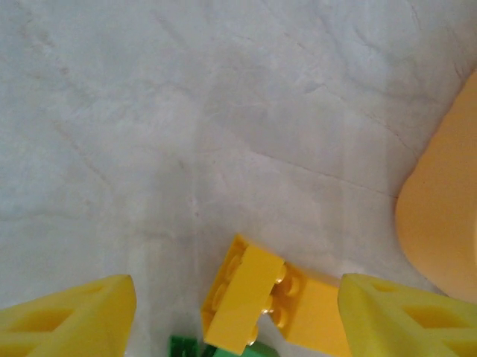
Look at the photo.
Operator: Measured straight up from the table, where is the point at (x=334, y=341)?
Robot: About 3.1 cm.
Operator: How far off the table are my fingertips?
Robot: About 7.0 cm.
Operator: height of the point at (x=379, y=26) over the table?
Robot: About 0.0 cm.
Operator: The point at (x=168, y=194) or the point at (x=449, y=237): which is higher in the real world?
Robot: The point at (x=449, y=237).
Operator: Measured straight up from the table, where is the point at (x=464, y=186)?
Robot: About 5.3 cm.
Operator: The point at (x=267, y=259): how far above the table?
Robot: About 3.1 cm.
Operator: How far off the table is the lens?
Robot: About 16.2 cm.
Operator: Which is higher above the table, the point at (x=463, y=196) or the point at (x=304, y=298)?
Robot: The point at (x=463, y=196).
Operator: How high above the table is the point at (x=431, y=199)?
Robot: About 3.3 cm.
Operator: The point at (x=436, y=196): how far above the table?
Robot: About 3.6 cm.
